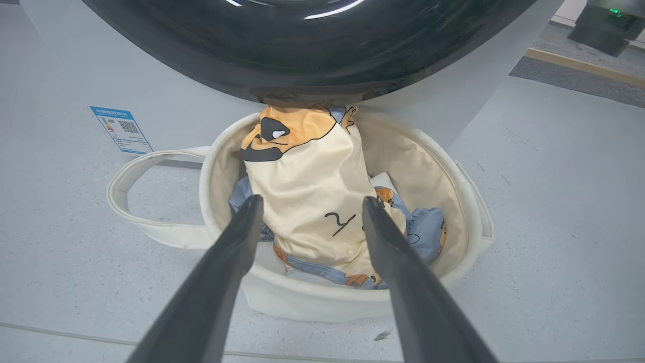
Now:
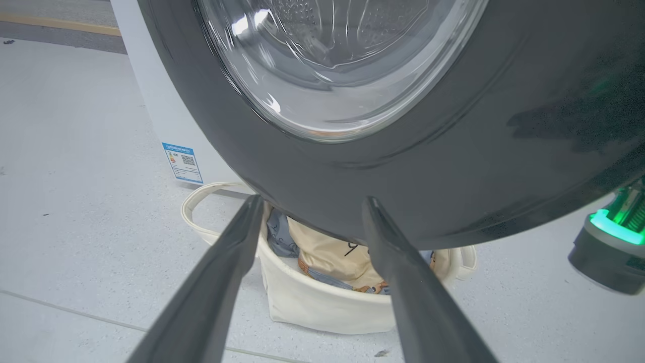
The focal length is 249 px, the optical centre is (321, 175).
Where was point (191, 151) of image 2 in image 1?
[129, 114]
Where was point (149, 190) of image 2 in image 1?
[92, 169]
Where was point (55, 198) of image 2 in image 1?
out of view
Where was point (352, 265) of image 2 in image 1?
[343, 246]
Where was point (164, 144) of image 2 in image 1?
[93, 108]
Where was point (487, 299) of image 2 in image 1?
[493, 263]
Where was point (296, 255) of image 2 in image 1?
[271, 239]
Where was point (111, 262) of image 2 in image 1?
[51, 261]
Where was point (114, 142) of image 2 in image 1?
[47, 115]
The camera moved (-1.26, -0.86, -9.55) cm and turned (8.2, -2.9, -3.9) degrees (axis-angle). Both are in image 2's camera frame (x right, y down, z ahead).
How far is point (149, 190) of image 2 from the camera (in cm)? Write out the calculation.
In image 1: (92, 169)
Lens distortion: too large to triangulate
Depth by eye ≈ 59.5 cm
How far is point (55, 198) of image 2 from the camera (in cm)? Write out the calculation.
In image 1: out of view, so can't triangulate
Depth by eye ≈ 54.0 cm
